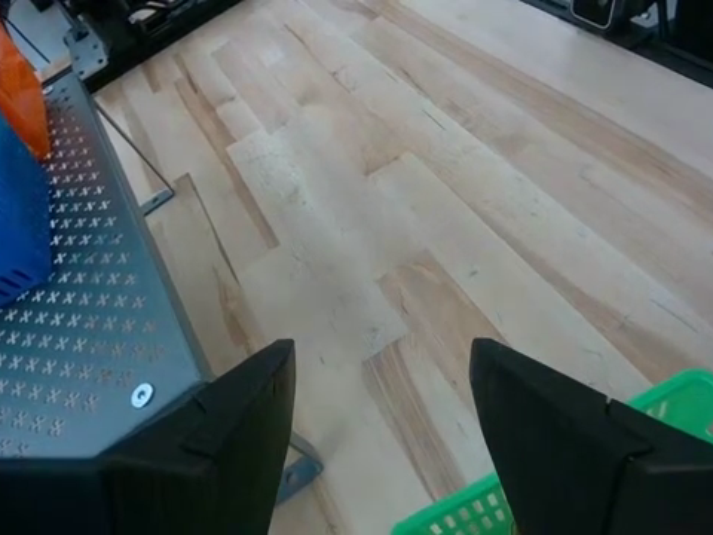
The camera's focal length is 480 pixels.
In camera coordinates, point (67, 391) has a depth of 18.8 cm.
The camera is separated from point (704, 280) by 27.6 cm.
Relative to the camera, point (5, 409) sits at a depth of 19.3 cm.
